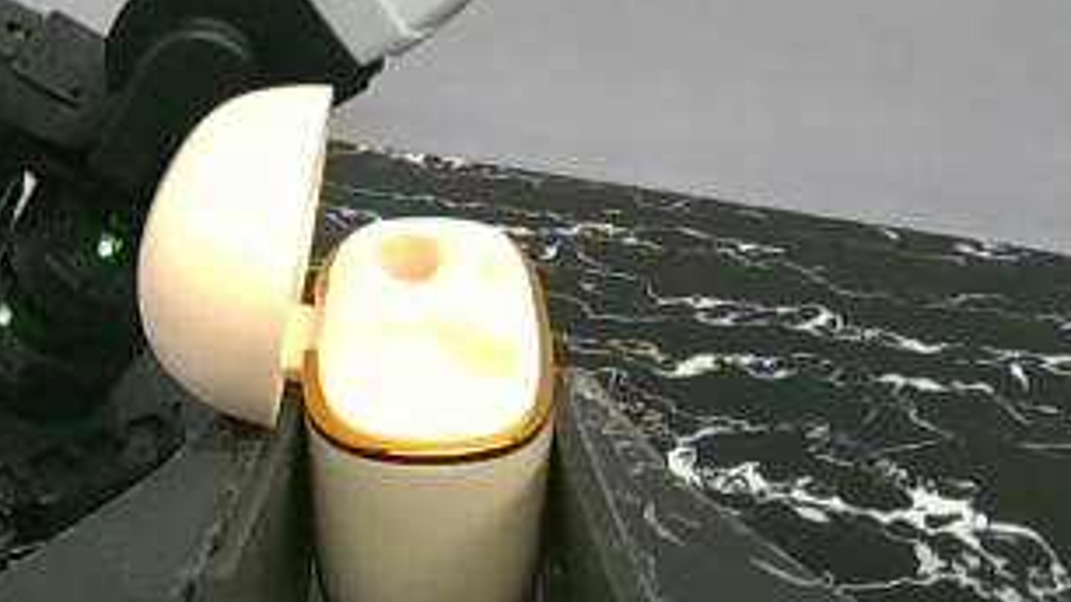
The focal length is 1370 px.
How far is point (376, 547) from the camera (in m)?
0.116
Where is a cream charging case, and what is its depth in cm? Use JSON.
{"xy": [418, 351], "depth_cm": 11.7}
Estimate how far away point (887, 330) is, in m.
0.725
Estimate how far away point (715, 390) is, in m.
0.694
